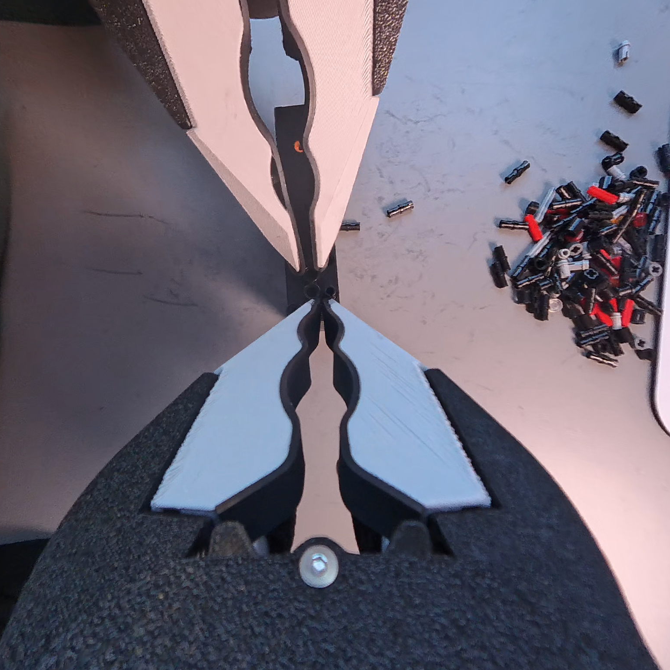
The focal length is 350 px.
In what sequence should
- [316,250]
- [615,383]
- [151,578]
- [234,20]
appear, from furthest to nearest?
[615,383], [316,250], [234,20], [151,578]

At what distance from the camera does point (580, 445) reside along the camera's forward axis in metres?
0.212

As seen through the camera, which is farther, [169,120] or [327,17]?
[169,120]

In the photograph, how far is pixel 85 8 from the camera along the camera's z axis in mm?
223

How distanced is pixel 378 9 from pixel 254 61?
0.166 meters

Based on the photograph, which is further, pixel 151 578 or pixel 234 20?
pixel 234 20

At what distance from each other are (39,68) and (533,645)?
0.360m

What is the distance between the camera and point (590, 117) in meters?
0.226

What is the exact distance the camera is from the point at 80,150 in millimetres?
225

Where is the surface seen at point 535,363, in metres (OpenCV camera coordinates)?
(0.120, 0.018, 0.216)

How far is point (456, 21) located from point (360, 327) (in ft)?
0.781

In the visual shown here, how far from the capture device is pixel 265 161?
119 millimetres

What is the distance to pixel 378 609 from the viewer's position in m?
0.047

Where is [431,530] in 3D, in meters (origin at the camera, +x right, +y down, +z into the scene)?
(0.017, 0.034, 0.061)

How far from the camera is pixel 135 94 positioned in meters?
0.228

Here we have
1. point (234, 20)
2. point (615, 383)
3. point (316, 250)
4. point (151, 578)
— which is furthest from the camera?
point (615, 383)

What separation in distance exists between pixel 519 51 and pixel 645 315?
0.180 metres

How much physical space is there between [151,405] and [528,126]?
29.3 cm

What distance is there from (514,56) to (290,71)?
142 millimetres

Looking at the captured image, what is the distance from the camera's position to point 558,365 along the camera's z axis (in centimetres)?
21.5

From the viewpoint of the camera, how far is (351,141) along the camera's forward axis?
4.72 inches

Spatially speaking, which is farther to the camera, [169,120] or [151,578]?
[169,120]

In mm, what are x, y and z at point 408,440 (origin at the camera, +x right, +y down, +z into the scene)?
(16, 23, 77)
